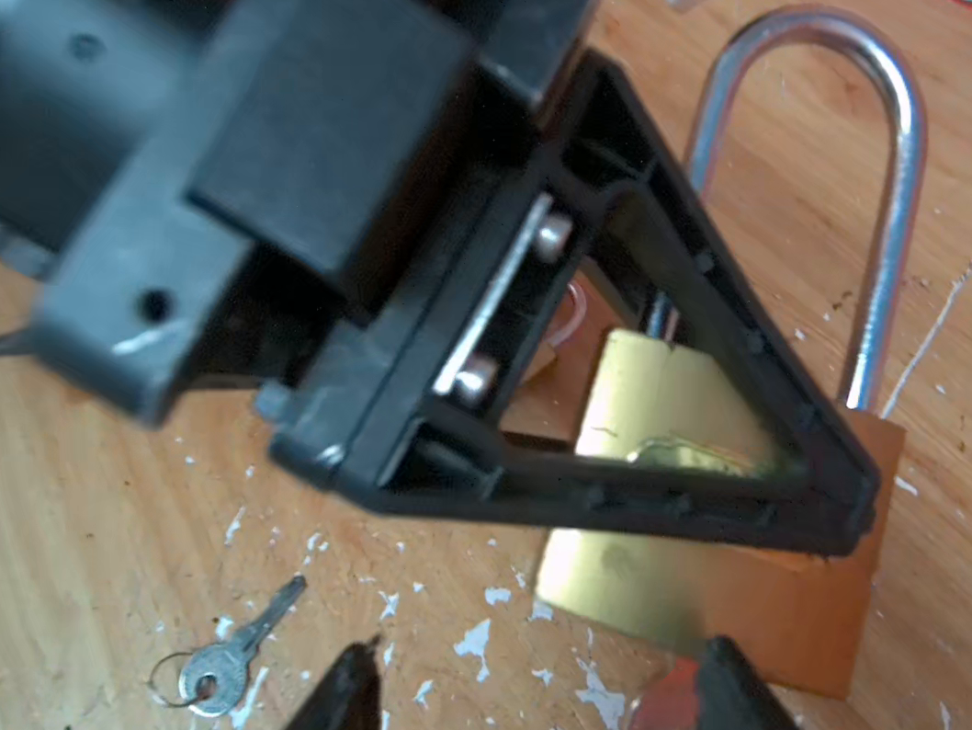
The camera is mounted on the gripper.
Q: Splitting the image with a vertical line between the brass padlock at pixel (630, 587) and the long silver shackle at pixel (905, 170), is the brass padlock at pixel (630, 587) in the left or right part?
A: left
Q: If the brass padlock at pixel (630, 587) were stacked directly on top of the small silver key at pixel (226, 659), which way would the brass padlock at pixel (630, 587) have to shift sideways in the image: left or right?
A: left
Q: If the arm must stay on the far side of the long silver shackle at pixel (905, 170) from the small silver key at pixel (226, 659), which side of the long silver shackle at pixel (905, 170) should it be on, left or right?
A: right
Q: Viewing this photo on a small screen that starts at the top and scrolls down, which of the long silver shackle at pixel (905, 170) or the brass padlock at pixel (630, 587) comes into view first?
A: the long silver shackle
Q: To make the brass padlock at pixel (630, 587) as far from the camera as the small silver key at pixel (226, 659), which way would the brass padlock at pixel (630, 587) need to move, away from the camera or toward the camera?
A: away from the camera
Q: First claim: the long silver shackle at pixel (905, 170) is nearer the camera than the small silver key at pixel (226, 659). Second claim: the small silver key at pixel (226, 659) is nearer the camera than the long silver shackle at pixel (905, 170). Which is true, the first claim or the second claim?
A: the first claim
